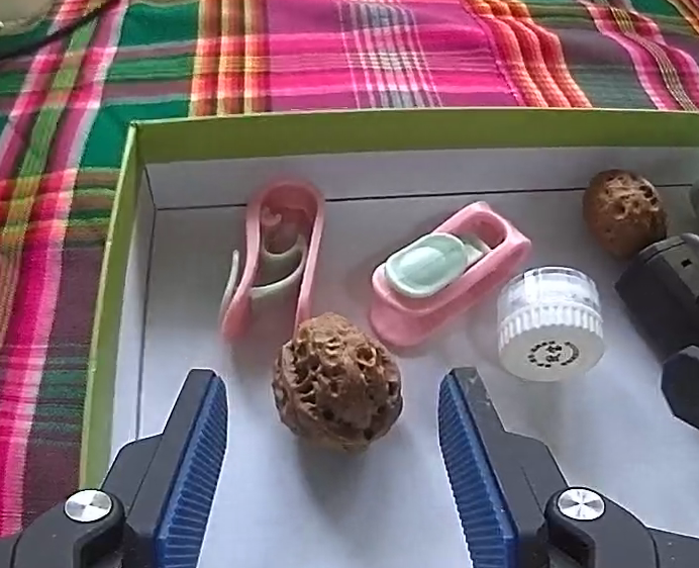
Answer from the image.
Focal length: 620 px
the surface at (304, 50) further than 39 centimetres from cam No.
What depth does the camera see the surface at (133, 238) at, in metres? Its depth is about 0.156 metres.
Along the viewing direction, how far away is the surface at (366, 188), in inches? Close to 7.5 inches.
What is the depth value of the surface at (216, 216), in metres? Depth: 0.187 metres.
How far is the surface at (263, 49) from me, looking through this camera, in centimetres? I'd estimate 24.3 centimetres.
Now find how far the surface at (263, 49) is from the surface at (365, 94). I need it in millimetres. I'd say 52 millimetres.
